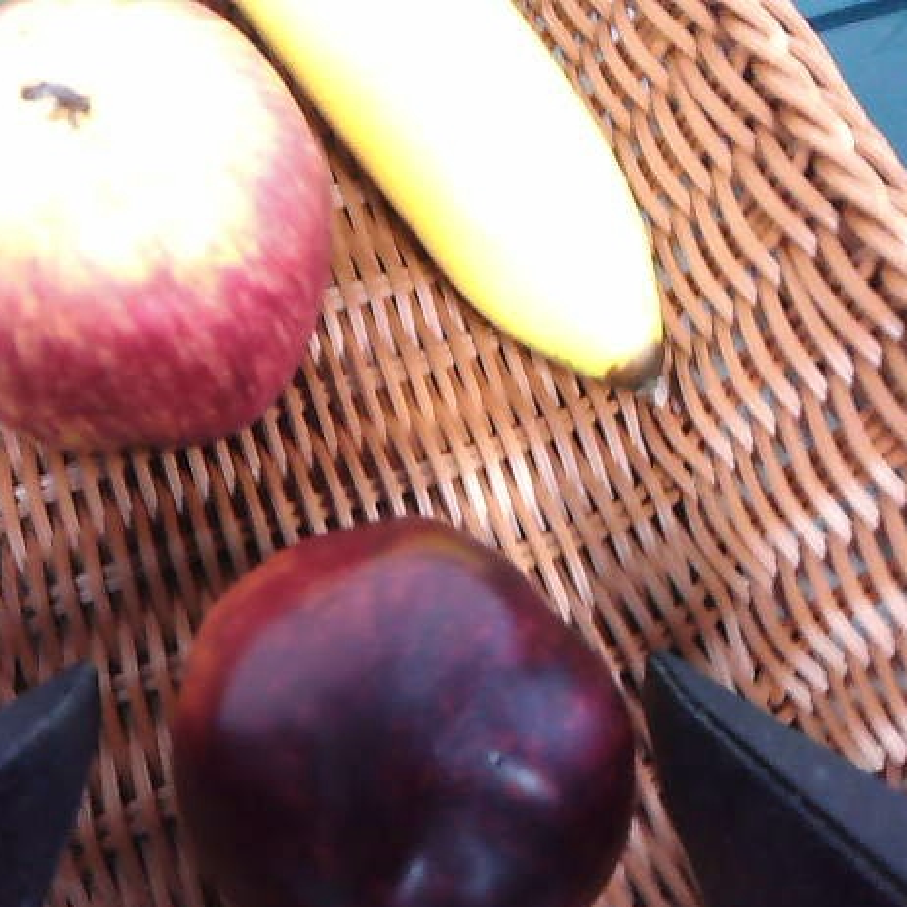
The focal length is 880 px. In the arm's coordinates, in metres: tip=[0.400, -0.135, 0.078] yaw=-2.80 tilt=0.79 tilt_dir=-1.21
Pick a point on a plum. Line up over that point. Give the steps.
Plum: at (400, 734)
Where the gripper would land: (382, 682)
Offset right in the picture: about 0.002 m
Offset up in the picture: about -0.009 m
Picture right, in the arm's axes = (cos(yaw), sin(yaw)) = (cos(-2.80), sin(-2.80)) = (-0.942, -0.335)
Picture up, in the arm's axes = (-sin(yaw), cos(yaw)) = (0.335, -0.942)
Move = offset right * picture right + offset up * picture up = 0.002 * (-0.942, -0.335) + (-0.009) * (0.335, -0.942) = (-0.005, 0.008) m
Goal = tip + move = (0.400, -0.135) + (-0.005, 0.008) = (0.395, -0.127) m
Length of the move = sqrt((-0.005)^2 + 0.008^2) = 0.009 m
Lined up already (within 0.02 m)? 0.009 < 0.02, so yes
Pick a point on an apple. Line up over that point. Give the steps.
Apple: at (98, 215)
Where the gripper would land: (382, 682)
Offset right in the picture: about -0.038 m
Offset up in the picture: about 0.058 m
Picture right, in the arm's axes = (cos(yaw), sin(yaw)) = (cos(-2.80), sin(-2.80)) = (-0.942, -0.335)
Picture up, in the arm's axes = (-sin(yaw), cos(yaw)) = (0.335, -0.942)
Move = offset right * picture right + offset up * picture up = -0.038 * (-0.942, -0.335) + 0.058 * (0.335, -0.942) = (0.055, -0.042) m
Goal = tip + move = (0.400, -0.135) + (0.055, -0.042) = (0.455, -0.177) m
Length of the move = sqrt(0.055^2 + (-0.042)^2) = 0.069 m
Lined up already (within 0.02 m)? 0.069 >= 0.02, so no
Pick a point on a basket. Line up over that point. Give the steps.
Basket: at (831, 391)
Where the gripper would land: (382, 682)
Offset right in the picture: about 0.074 m
Offset up in the picture: about 0.047 m
Picture right, in the arm's axes = (cos(yaw), sin(yaw)) = (cos(-2.80), sin(-2.80)) = (-0.942, -0.335)
Picture up, in the arm's axes = (-sin(yaw), cos(yaw)) = (0.335, -0.942)
Move = offset right * picture right + offset up * picture up = 0.074 * (-0.942, -0.335) + 0.047 * (0.335, -0.942) = (-0.054, -0.069) m
Goal = tip + move = (0.400, -0.135) + (-0.054, -0.069) = (0.346, -0.204) m
Length of the move = sqrt((-0.054)^2 + (-0.069)^2) = 0.088 m
Lined up already (within 0.02 m)? 0.088 >= 0.02, so no
